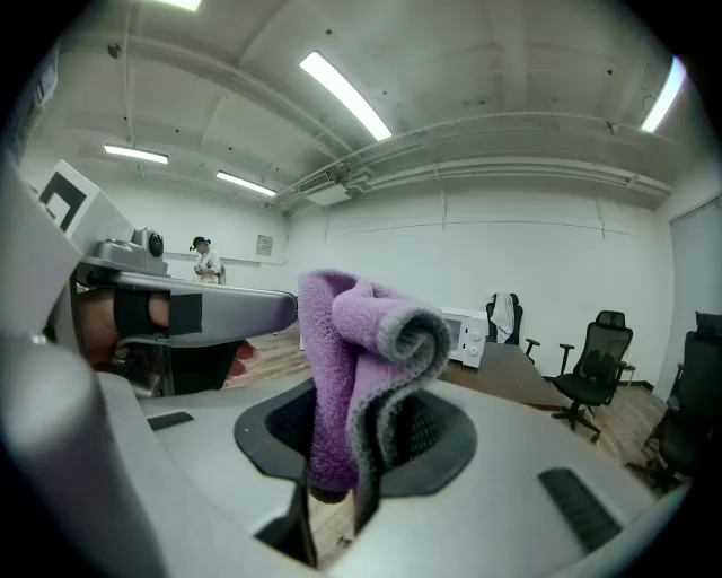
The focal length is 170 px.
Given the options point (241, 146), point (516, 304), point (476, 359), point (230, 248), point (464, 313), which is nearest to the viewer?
point (476, 359)

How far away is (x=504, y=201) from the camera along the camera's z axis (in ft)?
6.243

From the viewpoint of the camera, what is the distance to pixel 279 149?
99.05 inches

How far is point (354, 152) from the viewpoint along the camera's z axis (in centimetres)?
212.1

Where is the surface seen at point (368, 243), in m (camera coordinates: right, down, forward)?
(0.129, -0.847, 3.261)

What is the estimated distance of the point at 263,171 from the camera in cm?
299.9

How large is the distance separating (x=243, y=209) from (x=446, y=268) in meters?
4.908

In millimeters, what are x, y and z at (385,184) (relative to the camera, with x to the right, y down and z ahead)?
(392, -1702, 2584)

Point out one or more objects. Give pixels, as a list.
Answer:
- purple fleecy cloth (361,362)

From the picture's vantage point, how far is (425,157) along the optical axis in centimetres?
227.9

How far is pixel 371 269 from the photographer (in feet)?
10.473

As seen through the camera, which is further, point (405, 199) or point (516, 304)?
point (405, 199)

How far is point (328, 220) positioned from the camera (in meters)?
3.951

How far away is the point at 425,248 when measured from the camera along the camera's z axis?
261.5 cm

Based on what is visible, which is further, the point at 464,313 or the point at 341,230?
the point at 341,230

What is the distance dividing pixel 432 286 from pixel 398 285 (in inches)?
22.63

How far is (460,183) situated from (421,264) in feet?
4.915

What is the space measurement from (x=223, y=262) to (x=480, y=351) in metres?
5.007
